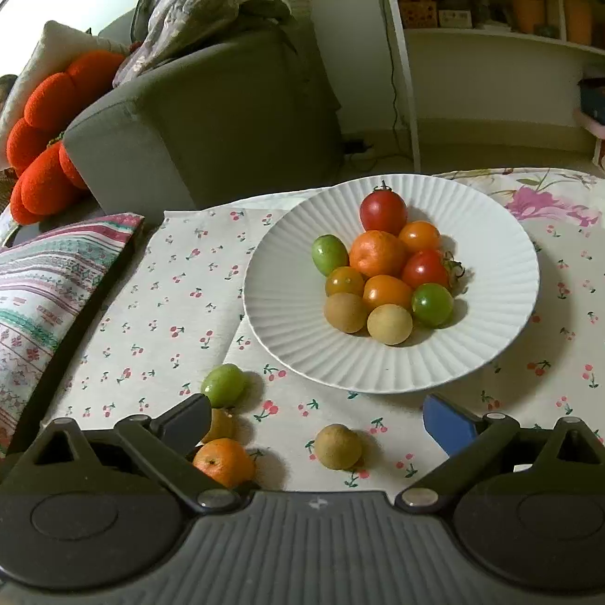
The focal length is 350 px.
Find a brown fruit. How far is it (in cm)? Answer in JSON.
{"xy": [339, 447], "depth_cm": 18.2}
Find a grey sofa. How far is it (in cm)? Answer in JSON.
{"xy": [208, 126], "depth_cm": 39.4}
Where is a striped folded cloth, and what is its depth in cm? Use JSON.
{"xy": [27, 317], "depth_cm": 28.9}
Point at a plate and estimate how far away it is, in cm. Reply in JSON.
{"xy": [483, 354], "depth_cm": 17.2}
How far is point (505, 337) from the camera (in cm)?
17.3
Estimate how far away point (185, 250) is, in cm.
37.4
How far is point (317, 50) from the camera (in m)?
0.781
